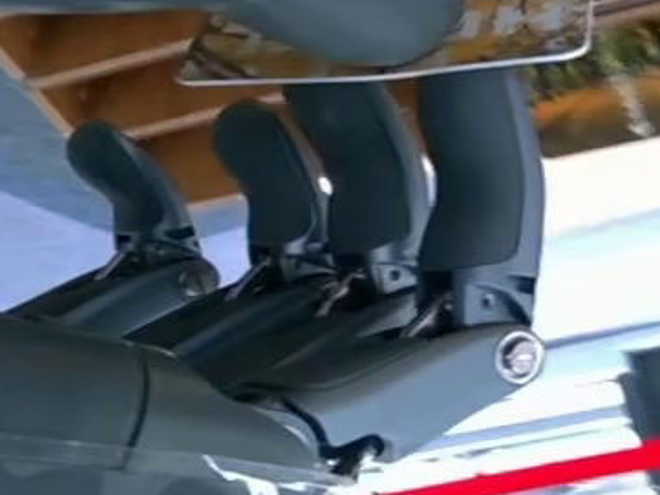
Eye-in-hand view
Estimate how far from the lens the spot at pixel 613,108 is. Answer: I'd estimate 297 millimeters.
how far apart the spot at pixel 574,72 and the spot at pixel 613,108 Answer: Around 20 millimeters, point to point.
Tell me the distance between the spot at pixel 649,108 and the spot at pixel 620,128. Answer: 13 millimeters
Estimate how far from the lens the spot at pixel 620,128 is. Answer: Maybe 298 millimeters.
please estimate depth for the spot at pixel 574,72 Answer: I'd say 300 millimeters.
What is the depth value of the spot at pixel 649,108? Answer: Approximately 296 millimeters.
